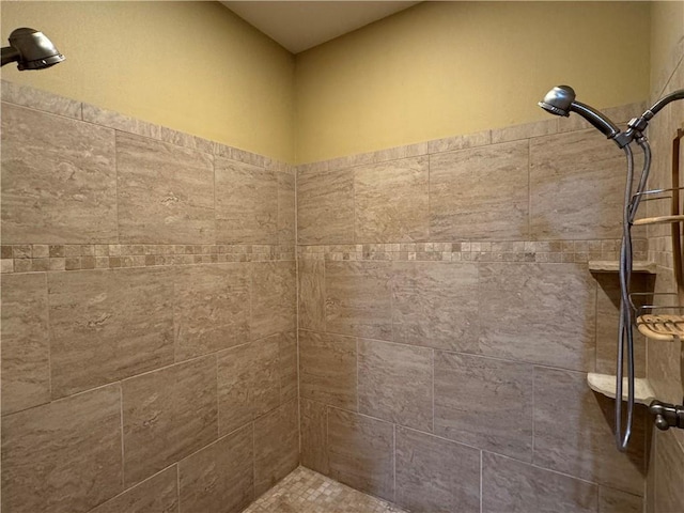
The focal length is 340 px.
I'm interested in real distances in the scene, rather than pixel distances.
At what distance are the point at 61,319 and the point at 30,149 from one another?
0.49m

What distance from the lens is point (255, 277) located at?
1.62 meters

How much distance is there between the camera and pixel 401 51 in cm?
154

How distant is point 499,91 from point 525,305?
2.76 ft

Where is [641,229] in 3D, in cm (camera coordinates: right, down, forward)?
(99, -9, 112)

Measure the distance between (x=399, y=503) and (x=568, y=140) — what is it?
170 centimetres

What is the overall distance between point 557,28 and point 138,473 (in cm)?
218

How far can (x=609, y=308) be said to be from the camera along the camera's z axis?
1155 mm

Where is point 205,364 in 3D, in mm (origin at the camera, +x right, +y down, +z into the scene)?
(-563, 448, 1396)

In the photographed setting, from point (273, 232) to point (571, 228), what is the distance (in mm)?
1274

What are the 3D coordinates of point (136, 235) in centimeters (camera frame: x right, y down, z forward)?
(-72, -7, 118)

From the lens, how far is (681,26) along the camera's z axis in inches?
32.1

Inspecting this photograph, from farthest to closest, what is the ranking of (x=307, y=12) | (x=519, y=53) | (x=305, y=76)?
(x=305, y=76)
(x=307, y=12)
(x=519, y=53)

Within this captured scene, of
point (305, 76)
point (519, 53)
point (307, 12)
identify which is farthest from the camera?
point (305, 76)

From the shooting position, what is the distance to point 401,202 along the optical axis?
60.5 inches

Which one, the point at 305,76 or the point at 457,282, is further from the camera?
the point at 305,76

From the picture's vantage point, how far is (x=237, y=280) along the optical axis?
153 centimetres

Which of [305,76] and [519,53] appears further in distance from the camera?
[305,76]

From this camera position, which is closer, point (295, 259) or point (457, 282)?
point (457, 282)

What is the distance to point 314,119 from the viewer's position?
1.81 metres

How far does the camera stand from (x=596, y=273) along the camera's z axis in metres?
1.17

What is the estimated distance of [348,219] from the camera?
169cm

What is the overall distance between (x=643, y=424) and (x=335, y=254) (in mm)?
1328
